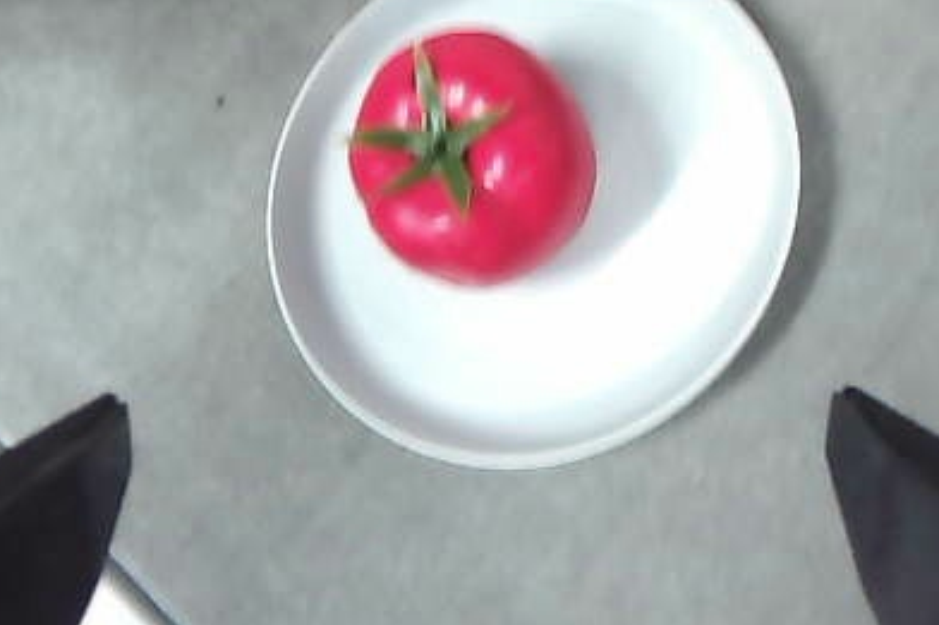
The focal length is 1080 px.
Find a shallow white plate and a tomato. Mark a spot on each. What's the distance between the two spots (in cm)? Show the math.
Shallow white plate: at (547, 367), depth ≈ 35.1 cm
Tomato: at (473, 168), depth ≈ 31.5 cm
Difference in the image plane ≈ 6.9 cm
Depth difference = 35.1 - 31.5 = 3.6 cm
Distance = √(difference in the image plane² + depth difference²) = √(6.9² + 3.6²) = 7.8 cm
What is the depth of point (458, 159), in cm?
31.5
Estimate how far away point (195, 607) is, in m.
0.368
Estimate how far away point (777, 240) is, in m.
0.331
